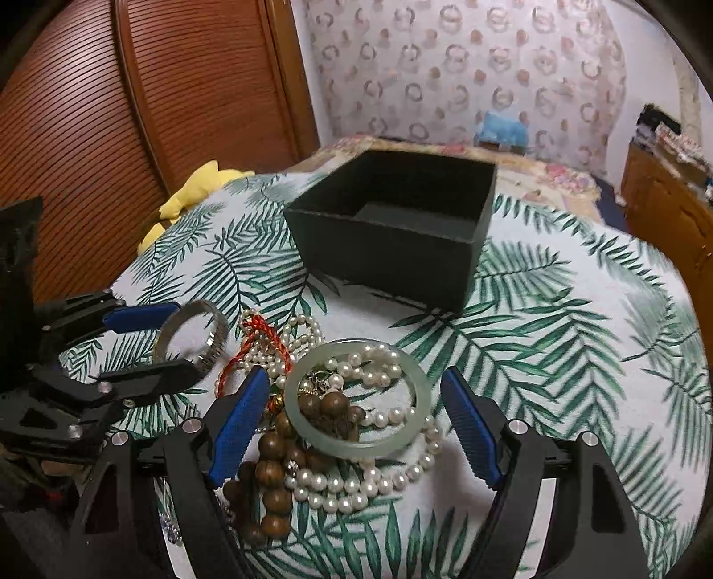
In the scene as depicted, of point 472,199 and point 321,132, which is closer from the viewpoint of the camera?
point 472,199

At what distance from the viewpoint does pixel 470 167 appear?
0.20 meters

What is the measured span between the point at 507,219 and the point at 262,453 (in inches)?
10.54

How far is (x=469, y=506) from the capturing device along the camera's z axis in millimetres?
92

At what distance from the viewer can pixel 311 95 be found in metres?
1.85

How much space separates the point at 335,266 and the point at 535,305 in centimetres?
14.4

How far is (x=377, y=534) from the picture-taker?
91 mm

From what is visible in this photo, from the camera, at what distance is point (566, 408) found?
10.9 centimetres

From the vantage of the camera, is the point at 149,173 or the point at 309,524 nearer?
the point at 309,524

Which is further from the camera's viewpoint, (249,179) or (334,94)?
(334,94)

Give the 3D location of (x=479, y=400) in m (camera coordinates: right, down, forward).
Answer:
(0.045, 0.036, 0.088)

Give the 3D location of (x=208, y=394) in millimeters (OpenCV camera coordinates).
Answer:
(-96, 62, 155)

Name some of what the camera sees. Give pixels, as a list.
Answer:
- jade bangle [357, 399]

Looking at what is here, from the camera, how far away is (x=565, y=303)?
153 mm

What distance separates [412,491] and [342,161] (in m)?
1.24

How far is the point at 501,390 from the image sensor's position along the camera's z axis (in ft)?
0.42

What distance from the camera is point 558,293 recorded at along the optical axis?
6.31 inches

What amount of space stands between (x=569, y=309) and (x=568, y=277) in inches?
1.38
